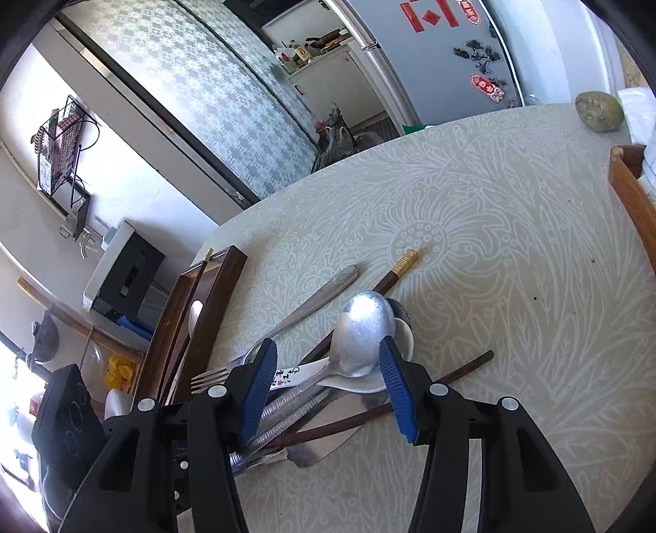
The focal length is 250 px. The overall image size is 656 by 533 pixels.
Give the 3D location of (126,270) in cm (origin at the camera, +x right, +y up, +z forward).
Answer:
(-81.3, 2.5, 78.0)

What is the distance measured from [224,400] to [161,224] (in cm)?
94.7

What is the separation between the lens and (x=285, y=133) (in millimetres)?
1366

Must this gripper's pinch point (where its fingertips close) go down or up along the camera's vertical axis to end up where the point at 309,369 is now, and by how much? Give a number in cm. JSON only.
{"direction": "down", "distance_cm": 2.5}

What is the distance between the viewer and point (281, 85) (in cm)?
147.4

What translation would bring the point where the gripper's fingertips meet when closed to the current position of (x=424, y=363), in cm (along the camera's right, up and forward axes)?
(5.5, -1.3, 0.1)

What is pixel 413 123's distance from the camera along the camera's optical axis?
25.02 inches

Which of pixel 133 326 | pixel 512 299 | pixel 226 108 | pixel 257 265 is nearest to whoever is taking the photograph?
pixel 512 299

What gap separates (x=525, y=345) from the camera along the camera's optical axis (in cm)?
9.9

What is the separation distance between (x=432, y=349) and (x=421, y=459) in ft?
0.21

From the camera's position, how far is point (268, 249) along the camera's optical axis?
31.1 centimetres

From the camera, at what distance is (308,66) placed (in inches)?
56.01

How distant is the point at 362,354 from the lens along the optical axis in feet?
0.39

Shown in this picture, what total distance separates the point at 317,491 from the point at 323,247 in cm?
20.9

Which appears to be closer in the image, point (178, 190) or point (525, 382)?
point (525, 382)

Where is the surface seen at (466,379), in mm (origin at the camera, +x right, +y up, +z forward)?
(74, -54, 111)

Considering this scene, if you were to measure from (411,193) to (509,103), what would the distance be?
0.71 metres

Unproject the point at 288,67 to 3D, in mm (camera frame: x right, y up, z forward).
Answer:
(-313, 1693, 1491)

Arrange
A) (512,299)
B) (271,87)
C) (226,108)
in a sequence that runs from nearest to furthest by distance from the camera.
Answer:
1. (512,299)
2. (226,108)
3. (271,87)

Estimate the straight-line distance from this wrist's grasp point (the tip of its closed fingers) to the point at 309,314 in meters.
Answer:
0.08

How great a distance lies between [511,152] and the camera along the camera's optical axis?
0.548 feet

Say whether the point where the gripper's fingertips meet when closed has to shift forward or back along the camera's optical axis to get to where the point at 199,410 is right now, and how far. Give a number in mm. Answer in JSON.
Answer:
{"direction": "back", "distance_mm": 65}

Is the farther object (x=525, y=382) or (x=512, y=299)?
(x=512, y=299)

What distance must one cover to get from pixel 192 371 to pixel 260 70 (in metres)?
1.91

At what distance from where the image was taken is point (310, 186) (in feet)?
1.14

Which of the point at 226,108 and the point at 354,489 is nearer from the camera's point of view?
the point at 354,489

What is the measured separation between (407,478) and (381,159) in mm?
312
